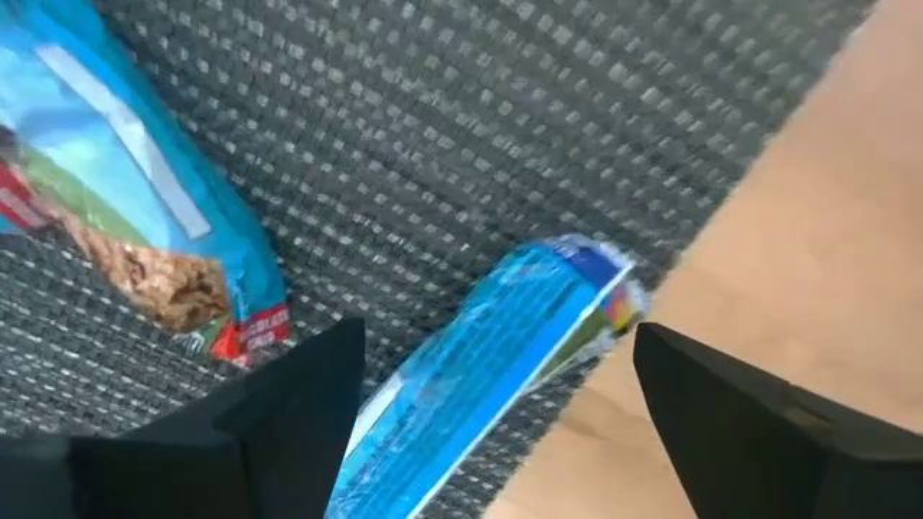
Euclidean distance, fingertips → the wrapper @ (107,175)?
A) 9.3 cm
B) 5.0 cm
A
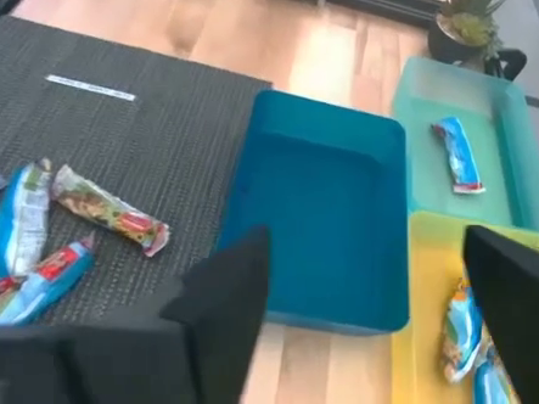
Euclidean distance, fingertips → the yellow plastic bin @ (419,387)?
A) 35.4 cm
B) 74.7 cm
A
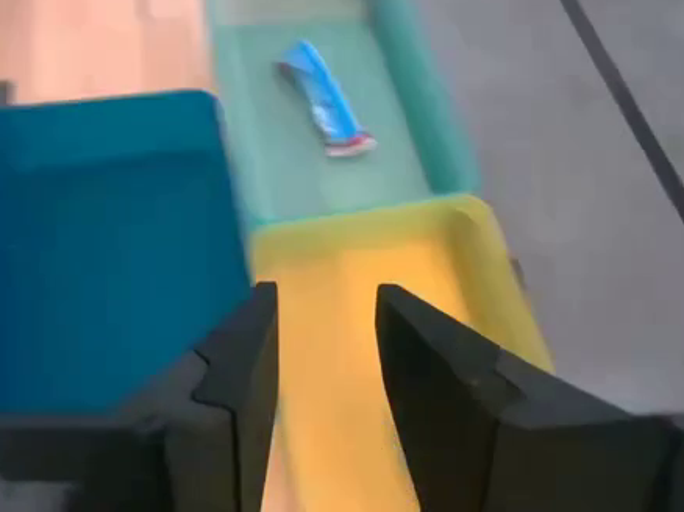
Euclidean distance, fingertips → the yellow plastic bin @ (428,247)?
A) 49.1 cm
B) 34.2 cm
B
